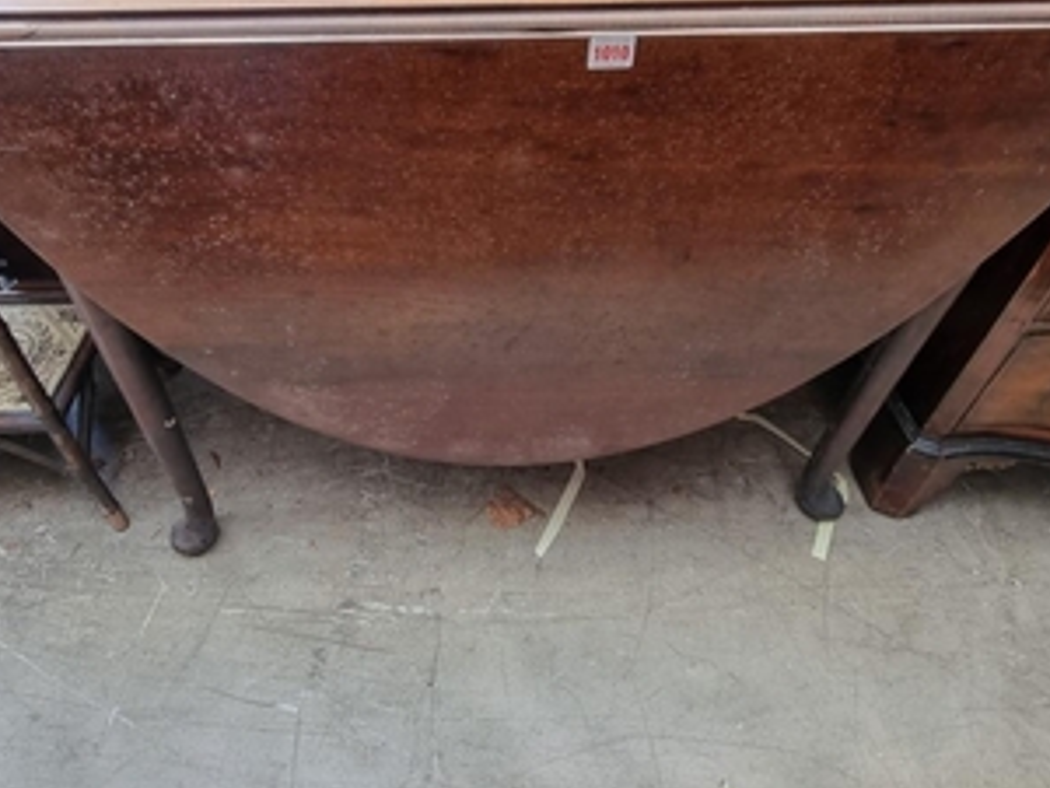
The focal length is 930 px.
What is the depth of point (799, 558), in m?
1.198
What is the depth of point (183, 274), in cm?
86.3
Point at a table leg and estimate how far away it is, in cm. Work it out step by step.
Pixel: (155, 422)
Edges: (68, 285), (208, 548)
Size in pixels = sqrt((208 - 68)**2 + (548 - 285)**2) = 298 px
Physical size ~ 33.4 cm
Distance from the camera = focal length * physical size / size in pixels = 930 * 33.4 / 298 = 104.2 cm
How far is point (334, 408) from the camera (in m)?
0.982
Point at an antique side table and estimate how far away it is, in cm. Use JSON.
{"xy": [530, 124], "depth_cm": 77.2}
